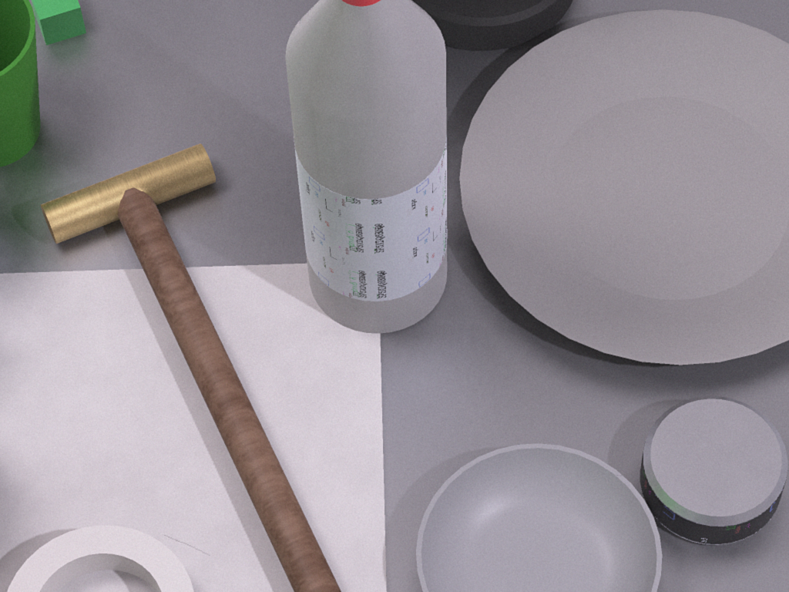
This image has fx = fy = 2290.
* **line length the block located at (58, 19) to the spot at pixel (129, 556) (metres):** 0.40
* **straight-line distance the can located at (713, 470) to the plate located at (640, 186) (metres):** 0.22
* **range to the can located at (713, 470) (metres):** 1.34
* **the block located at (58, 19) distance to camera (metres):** 1.54
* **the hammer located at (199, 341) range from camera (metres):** 1.40
